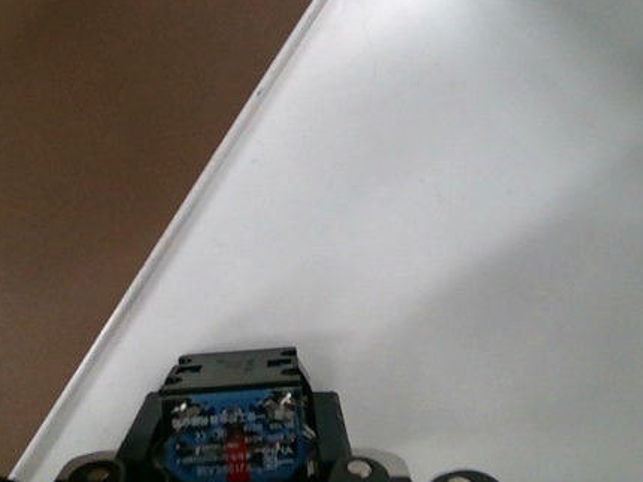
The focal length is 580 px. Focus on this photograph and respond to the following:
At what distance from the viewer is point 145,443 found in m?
0.131

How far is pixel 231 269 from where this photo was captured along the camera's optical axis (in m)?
0.166

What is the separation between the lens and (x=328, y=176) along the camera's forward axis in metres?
0.167

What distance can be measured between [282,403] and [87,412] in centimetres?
6.8

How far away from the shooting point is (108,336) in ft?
0.545

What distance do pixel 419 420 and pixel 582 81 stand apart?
0.110m

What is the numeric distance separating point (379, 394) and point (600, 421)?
6.7 centimetres

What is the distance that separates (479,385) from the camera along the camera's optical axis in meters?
0.177

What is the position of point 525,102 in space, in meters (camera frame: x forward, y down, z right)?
(0.171, -0.041, 0.059)

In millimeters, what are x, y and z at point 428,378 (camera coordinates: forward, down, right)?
(175, 40, 31)

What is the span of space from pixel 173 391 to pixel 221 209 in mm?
53

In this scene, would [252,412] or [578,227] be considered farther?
[578,227]

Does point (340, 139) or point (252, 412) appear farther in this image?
point (340, 139)

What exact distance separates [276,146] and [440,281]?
0.062m

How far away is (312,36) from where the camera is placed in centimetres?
16.2

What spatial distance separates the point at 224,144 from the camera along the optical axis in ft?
0.528

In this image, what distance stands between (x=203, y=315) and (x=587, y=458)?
0.402 feet

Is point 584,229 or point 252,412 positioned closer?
point 252,412

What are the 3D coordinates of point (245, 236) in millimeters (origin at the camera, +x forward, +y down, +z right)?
(165, -1, -22)

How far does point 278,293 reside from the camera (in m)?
0.169

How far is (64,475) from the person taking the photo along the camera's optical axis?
12.0 cm
